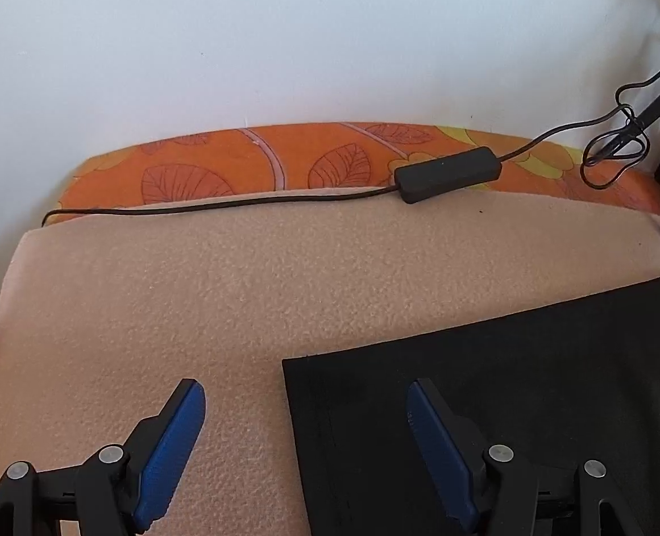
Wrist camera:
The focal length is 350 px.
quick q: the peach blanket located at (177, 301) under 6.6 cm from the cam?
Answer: no
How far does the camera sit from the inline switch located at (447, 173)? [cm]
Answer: 19.6
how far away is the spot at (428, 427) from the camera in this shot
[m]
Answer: 0.090
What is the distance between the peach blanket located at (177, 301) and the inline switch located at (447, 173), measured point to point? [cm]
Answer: 16.7
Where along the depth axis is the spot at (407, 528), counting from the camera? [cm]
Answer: 10.0
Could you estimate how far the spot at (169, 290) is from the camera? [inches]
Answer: 6.5
